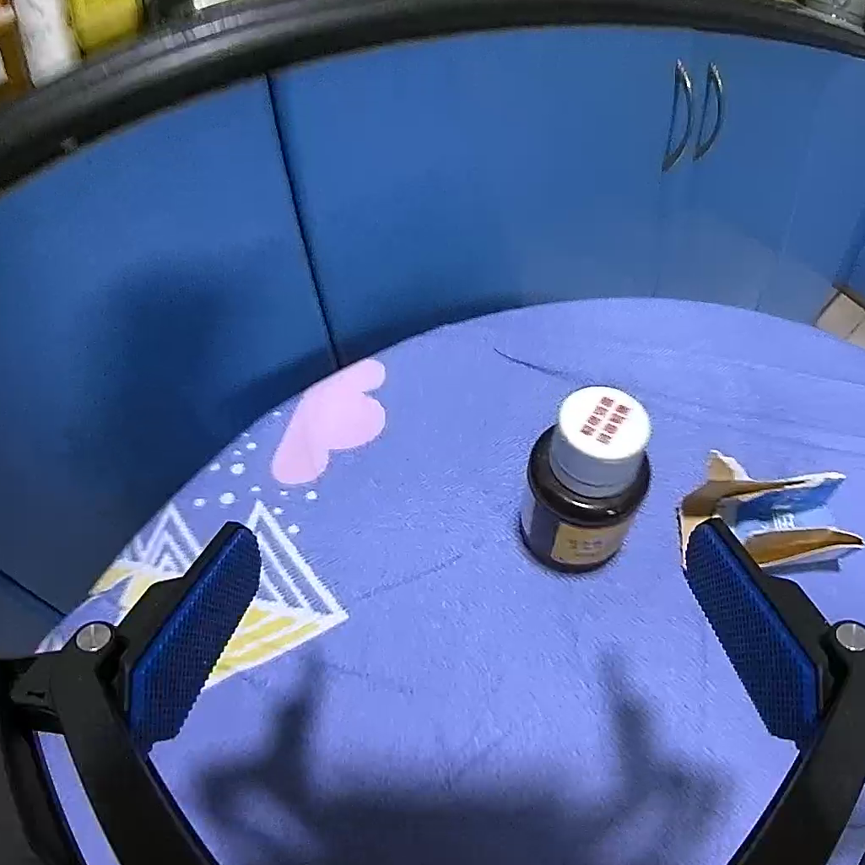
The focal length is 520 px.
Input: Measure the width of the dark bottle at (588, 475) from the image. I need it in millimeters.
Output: approx. 41 millimeters
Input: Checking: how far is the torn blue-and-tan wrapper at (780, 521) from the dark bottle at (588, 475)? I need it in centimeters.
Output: approx. 11.6 centimeters
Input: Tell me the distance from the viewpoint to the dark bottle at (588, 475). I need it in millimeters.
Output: approx. 158 millimeters
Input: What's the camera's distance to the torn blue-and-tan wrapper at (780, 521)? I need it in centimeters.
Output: approx. 20.0 centimeters
